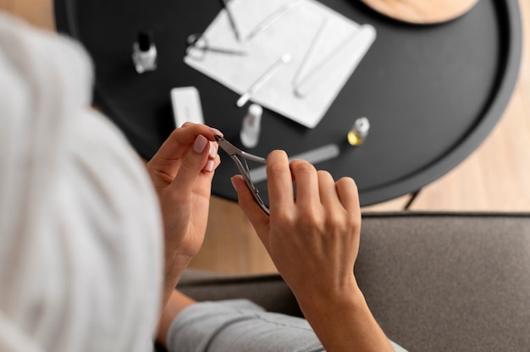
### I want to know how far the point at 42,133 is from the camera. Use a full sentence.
The estimated depth of the point at 42,133 from the camera is 53.7 cm.

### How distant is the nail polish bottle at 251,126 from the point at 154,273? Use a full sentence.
The Euclidean distance from the point at 154,273 to the nail polish bottle at 251,126 measures 50.6 cm.

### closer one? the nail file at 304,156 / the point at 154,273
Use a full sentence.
Weighing the nail file at 304,156 against the point at 154,273 for camera distance, the nearer is the point at 154,273.

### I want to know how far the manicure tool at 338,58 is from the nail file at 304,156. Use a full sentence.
The segment joining the manicure tool at 338,58 and the nail file at 304,156 has a length of 17.9 cm.

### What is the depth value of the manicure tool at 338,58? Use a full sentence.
From the viewpoint of this photo, the manicure tool at 338,58 is 116.7 cm away.

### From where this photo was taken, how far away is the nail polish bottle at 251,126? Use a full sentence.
Along the camera's viewing axis, the nail polish bottle at 251,126 is 106.2 cm out.

